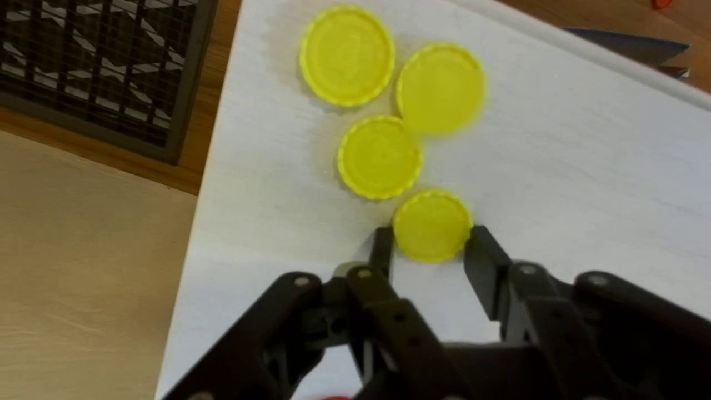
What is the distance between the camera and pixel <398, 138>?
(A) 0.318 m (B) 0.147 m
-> B
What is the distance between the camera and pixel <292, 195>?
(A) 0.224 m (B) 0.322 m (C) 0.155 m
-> C
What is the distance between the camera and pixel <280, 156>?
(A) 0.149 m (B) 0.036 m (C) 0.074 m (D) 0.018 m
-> A
